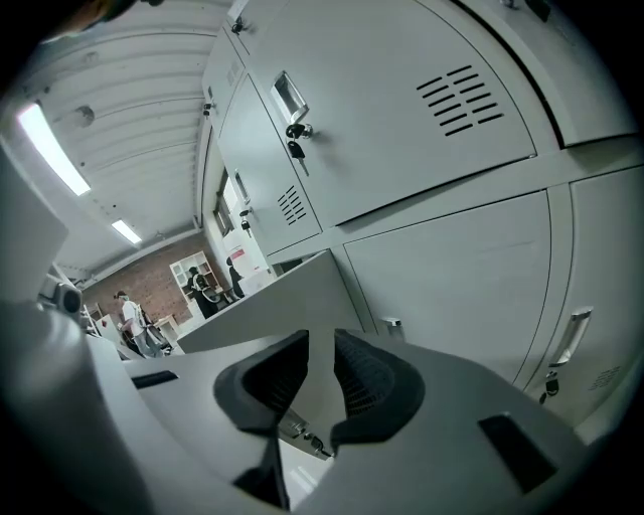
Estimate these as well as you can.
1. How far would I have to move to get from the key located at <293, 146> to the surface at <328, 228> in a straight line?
133mm.
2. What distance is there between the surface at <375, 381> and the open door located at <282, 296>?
158mm.
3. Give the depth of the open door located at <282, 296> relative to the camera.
201mm.
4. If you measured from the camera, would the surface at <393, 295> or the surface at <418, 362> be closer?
The surface at <418, 362>.
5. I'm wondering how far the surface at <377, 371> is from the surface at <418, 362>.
22mm.
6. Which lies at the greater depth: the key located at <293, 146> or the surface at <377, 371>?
The key located at <293, 146>.
